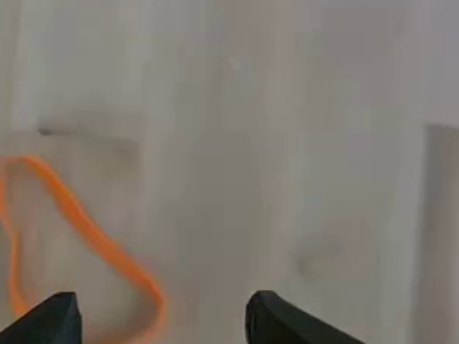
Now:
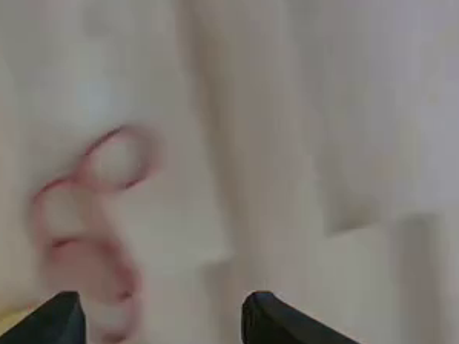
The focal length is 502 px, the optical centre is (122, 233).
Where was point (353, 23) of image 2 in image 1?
out of view
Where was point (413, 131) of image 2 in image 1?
out of view
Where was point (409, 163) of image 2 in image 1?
out of view
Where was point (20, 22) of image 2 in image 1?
[215, 223]
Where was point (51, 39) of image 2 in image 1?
[246, 257]
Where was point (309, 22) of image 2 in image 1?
out of view
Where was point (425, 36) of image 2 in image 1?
out of view
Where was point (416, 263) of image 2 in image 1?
out of view
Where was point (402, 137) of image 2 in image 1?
out of view
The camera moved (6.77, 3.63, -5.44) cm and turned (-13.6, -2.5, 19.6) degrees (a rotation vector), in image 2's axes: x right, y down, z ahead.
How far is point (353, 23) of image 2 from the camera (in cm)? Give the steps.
Same point in image 1: out of view, so can't triangulate
Depth ≈ 19.4 cm
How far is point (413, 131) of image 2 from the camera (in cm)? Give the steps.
Same point in image 1: out of view, so can't triangulate
Depth ≈ 20.1 cm
